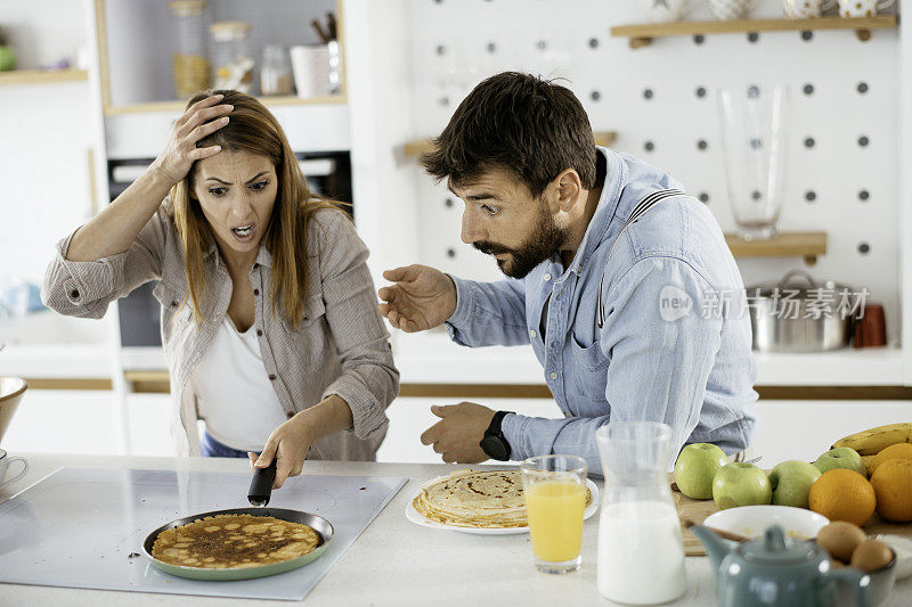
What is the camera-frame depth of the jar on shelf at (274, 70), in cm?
320.9
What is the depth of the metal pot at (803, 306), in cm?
295.3
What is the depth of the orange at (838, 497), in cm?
128.1
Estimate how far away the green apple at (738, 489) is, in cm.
133.9
